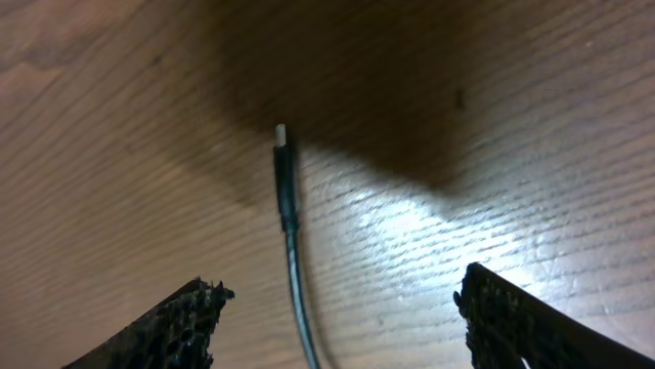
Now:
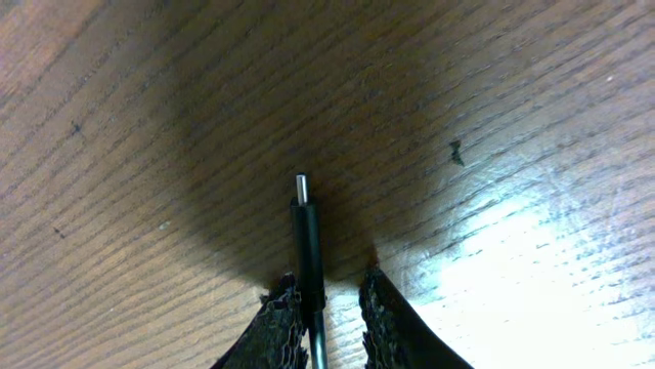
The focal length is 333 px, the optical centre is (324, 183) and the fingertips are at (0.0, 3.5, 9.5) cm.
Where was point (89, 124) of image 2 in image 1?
[167, 57]
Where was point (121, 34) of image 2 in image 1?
out of view
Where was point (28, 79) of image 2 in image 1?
[123, 15]
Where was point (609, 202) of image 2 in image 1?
[580, 149]
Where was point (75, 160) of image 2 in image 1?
[150, 87]
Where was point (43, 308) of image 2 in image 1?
[107, 214]
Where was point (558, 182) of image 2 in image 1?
[540, 130]
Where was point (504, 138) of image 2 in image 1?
[500, 90]
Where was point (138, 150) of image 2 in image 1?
[203, 82]
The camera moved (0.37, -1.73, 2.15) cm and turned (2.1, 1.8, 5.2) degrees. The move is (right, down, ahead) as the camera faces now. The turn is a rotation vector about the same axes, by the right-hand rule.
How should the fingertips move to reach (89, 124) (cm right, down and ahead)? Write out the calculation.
Same point in image 1: (167, 57)
Lens distortion: small
Without the rotation = (167, 57) rotated by (-2.1, -1.8, -5.2) degrees = (146, 84)
Parallax in x = 146 - 89 = 57 px
Pixels from centre = 146 - 324 = -178 px
Depth = (focal length * move right - pixels from centre * move ahead) / parallax = (333 * 0.37 - (-178) * 2.15) / 57 = (123.21 - (-382.7)) / 57 = 505.91 / 57 = 8.9 cm
Right of the camera = (x - centre x) * depth / focal length = (89 - 324) * 8.9 / 333 = -6.3 cm
Down from the camera = (y - centre y) * depth / focal length = (124 - 183) * 8.9 / 333 = -1.6 cm
From the fingertips = (right, down, depth) - fingertips = (-6.3, -1.6, 8.9) - (0.0, 3.5, 9.5) = (-6.3, -5.1, -0.6) cm
Is that point where the fingertips would close? no
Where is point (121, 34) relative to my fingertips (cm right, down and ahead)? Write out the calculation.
Same point in image 1: out of view, so can't triangulate
Depth: about 8.0 cm
Right of the camera = (x - centre x) * depth / focal length = (121 - 324) * 8.0 / 333 = -4.9 cm
Down from the camera = (y - centre y) * depth / focal length = (34 - 183) * 8.0 / 333 = -3.6 cm
From the fingertips = (right, down, depth) - fingertips = (-4.9, -3.6, 8.0) - (0.0, 3.5, 9.5) = (-4.9, -7.1, -1.5) cm
Is that point where the fingertips would close? no
